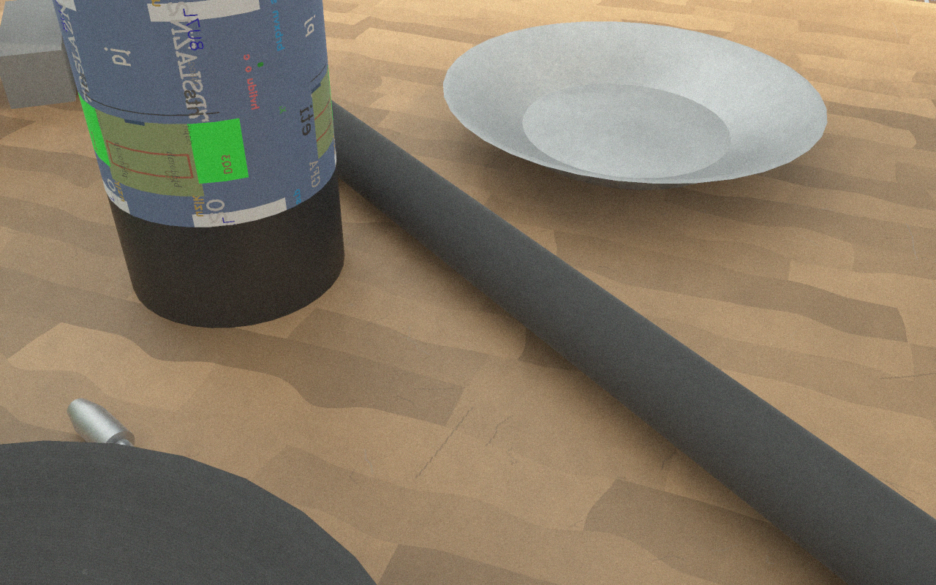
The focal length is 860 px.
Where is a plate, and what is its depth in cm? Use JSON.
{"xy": [635, 104], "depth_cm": 41.7}
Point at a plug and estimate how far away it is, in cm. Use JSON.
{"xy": [97, 423], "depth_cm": 23.7}
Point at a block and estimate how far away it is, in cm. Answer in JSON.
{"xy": [34, 55], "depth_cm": 40.2}
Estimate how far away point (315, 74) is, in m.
0.259
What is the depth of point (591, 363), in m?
0.252
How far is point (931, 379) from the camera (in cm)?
27.0
